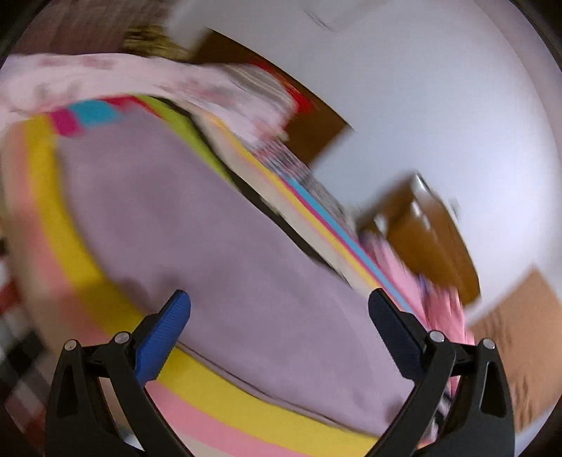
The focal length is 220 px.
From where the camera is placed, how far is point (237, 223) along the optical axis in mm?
252

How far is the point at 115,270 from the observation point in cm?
12.5

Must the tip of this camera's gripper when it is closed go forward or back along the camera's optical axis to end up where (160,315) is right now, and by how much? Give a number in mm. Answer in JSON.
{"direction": "back", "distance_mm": 50}

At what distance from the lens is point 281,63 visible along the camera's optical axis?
1286mm

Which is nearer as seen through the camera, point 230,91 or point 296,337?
point 296,337

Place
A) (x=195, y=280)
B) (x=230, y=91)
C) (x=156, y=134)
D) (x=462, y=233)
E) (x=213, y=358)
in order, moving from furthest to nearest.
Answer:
(x=462, y=233), (x=230, y=91), (x=156, y=134), (x=195, y=280), (x=213, y=358)

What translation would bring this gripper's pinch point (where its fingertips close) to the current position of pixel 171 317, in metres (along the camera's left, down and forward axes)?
(0.050, 0.005, -0.044)

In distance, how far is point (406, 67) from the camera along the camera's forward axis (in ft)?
3.556

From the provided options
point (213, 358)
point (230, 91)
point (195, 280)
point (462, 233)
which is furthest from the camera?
point (462, 233)

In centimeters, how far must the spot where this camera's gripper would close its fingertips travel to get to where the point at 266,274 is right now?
10.3

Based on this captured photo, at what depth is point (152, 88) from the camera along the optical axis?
0.488 metres

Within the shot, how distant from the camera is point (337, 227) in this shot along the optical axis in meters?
0.551

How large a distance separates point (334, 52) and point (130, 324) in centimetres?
182.0

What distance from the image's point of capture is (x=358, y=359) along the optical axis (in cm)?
23.3

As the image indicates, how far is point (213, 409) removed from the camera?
107mm

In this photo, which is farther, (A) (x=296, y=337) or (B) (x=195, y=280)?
(A) (x=296, y=337)

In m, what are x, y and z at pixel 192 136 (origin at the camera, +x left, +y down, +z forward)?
(0.137, -0.150, 0.300)

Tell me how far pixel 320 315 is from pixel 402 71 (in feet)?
5.912

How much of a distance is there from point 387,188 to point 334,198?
1.477 ft

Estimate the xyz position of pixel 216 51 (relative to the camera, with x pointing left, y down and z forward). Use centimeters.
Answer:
(51.4, -146.6, 125.7)

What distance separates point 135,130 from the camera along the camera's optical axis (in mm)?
216

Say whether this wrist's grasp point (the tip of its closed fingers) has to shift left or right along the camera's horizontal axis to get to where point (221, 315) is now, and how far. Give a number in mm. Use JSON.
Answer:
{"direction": "left", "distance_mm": 48}

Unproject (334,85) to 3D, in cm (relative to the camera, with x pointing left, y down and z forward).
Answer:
(-40.4, -106.8, 130.1)

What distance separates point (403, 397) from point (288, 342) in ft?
0.873

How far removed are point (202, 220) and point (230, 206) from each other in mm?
55

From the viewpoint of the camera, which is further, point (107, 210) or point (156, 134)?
point (156, 134)

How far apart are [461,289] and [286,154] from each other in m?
2.139
